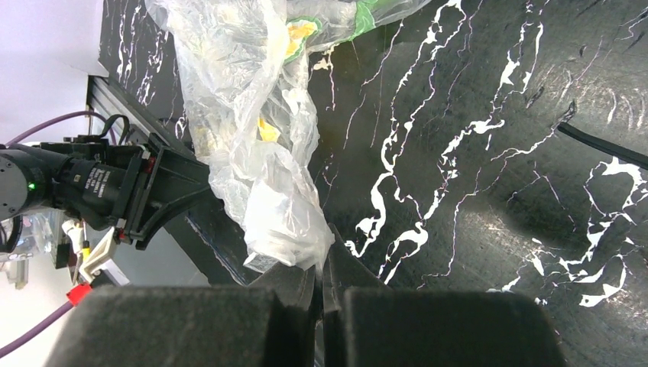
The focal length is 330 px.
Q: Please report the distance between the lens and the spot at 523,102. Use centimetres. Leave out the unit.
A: 22.0
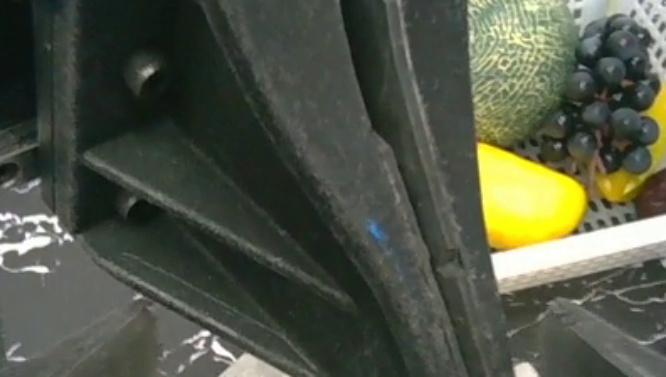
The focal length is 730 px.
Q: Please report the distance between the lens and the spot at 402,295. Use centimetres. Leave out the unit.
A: 10.0
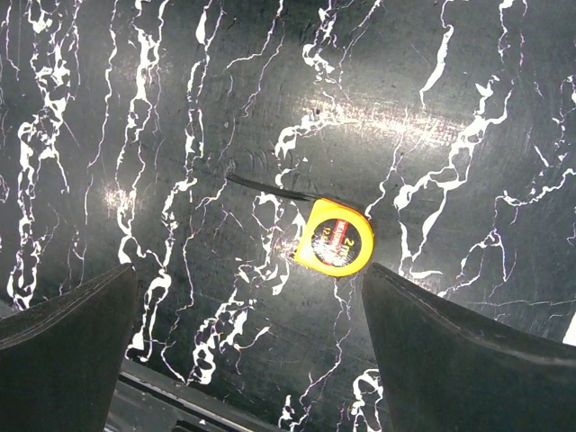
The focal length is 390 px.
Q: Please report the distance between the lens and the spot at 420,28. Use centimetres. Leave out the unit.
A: 30.2
